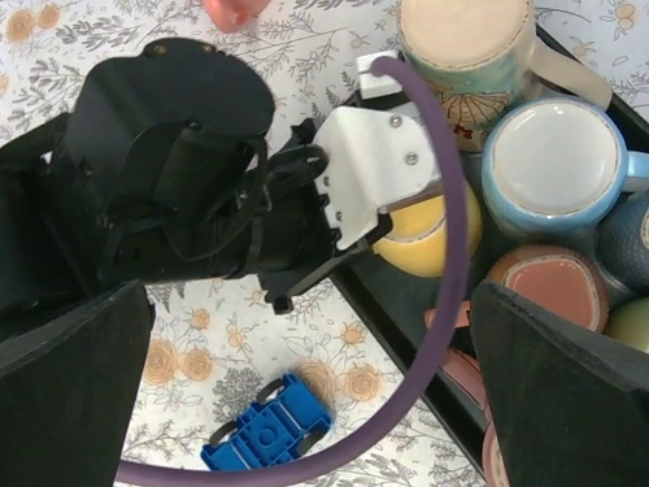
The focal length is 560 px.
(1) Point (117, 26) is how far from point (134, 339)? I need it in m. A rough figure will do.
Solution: Roughly 0.52 m in a straight line.
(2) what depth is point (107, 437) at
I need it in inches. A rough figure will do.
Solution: It's about 5 in away.
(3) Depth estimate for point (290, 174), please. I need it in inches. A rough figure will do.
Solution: I'd estimate 11 in.
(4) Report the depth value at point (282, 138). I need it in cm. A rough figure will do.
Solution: Estimated at 49 cm.
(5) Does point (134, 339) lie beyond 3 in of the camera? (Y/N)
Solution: Y
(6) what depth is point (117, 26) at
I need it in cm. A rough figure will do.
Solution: Close to 56 cm.
